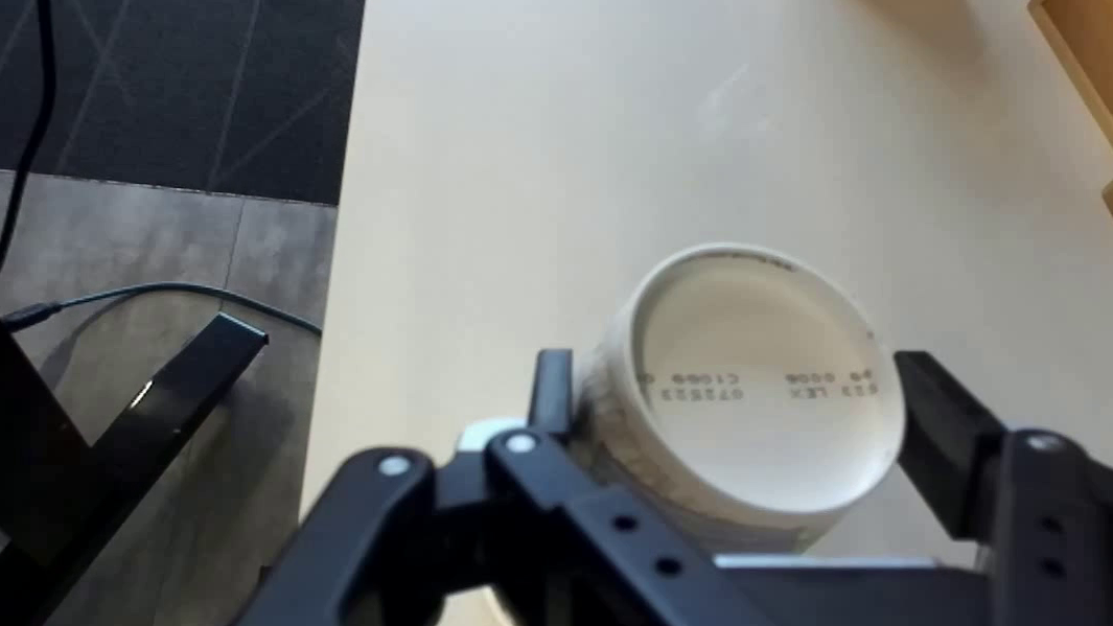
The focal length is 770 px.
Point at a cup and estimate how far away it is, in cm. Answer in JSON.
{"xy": [742, 412], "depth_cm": 15.3}
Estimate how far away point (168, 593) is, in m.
0.952
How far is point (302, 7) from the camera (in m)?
1.527
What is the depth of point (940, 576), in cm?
9.5
